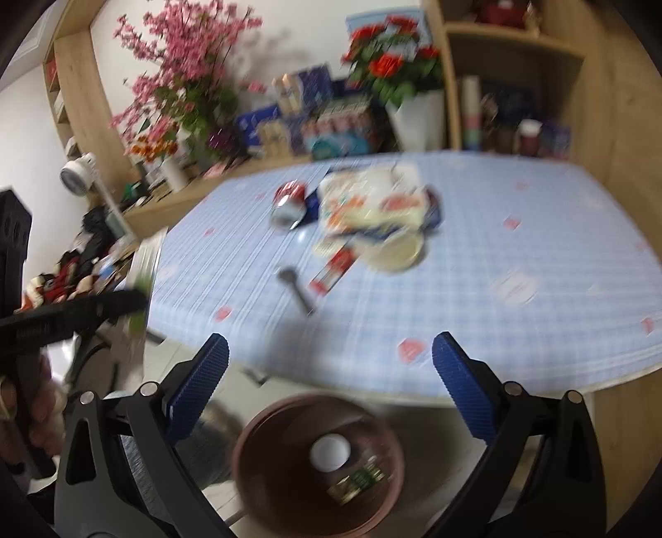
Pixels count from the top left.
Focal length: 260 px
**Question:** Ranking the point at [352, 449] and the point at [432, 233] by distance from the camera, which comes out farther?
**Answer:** the point at [352, 449]

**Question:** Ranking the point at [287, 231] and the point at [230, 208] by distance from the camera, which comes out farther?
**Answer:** the point at [230, 208]

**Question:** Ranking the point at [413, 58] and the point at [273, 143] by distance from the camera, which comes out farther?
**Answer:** the point at [273, 143]

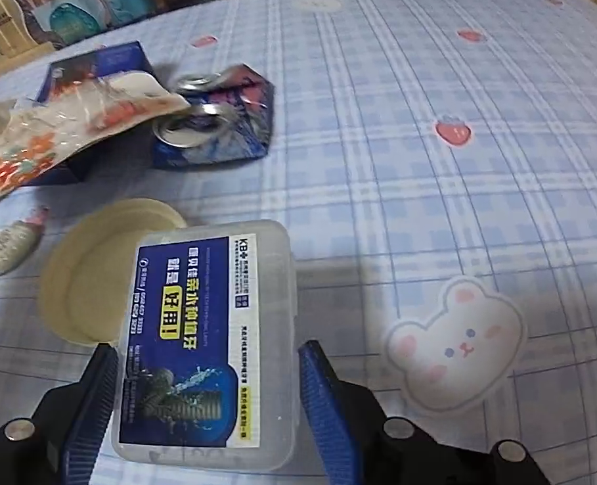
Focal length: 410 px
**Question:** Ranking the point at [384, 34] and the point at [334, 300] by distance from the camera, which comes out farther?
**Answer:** the point at [384, 34]

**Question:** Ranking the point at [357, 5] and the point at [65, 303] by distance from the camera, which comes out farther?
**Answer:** the point at [357, 5]

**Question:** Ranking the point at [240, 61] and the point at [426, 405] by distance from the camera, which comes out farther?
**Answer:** the point at [240, 61]

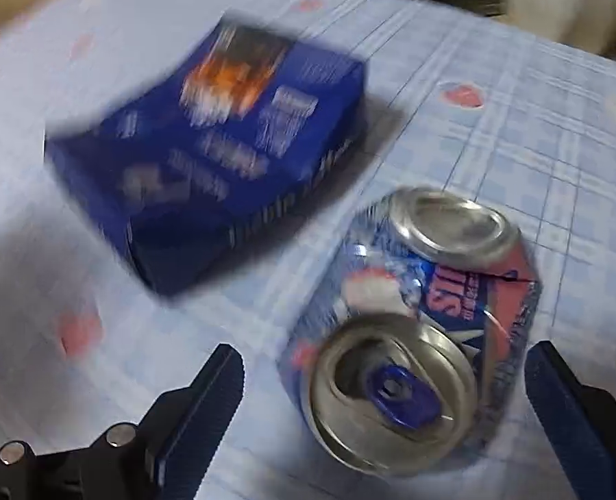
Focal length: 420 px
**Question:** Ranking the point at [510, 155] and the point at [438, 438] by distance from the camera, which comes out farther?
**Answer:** the point at [510, 155]

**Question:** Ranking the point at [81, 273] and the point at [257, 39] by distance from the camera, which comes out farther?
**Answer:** the point at [257, 39]

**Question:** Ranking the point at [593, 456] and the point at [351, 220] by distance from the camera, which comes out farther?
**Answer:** the point at [351, 220]

